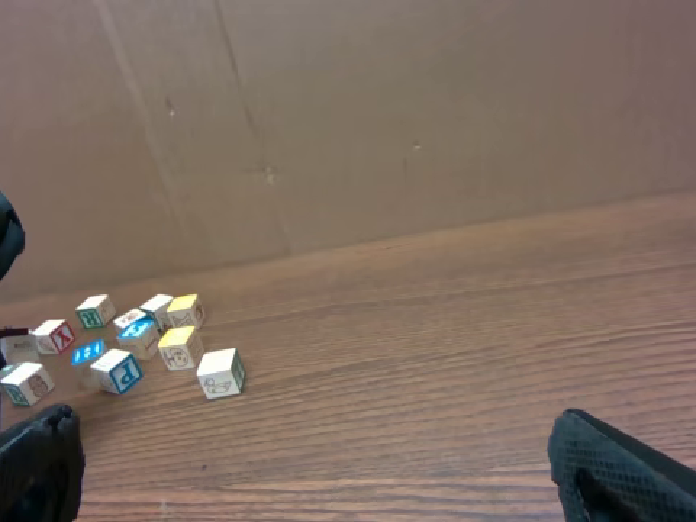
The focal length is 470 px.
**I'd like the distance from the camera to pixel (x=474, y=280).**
From the lens, pixel (x=474, y=280) is about 0.497 m away.

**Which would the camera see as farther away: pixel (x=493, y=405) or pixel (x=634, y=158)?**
Between pixel (x=634, y=158) and pixel (x=493, y=405), the one that lies farther from the camera is pixel (x=634, y=158).

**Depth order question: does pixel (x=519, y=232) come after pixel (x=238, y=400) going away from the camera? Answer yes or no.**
Yes

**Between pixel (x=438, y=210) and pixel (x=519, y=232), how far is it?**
The direct distance between pixel (x=519, y=232) and pixel (x=438, y=210) works out to 0.105 m.

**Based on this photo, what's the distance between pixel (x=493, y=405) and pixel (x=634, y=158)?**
The actual distance between pixel (x=493, y=405) and pixel (x=634, y=158) is close to 0.404 m.

